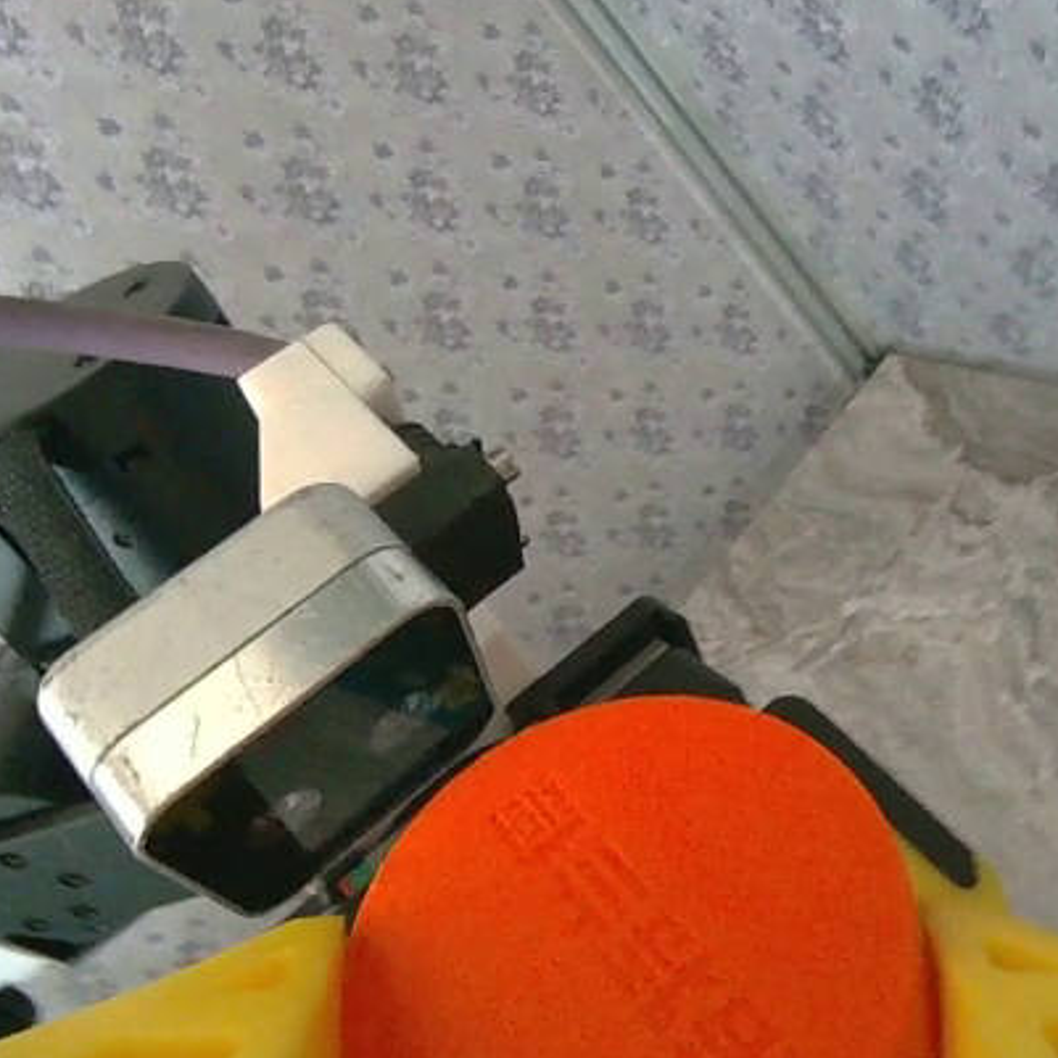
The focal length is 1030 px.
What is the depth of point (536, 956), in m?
0.08
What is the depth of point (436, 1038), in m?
0.08
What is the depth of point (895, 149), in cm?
65.9
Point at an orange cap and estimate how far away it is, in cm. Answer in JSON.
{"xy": [637, 972], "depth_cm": 8.0}
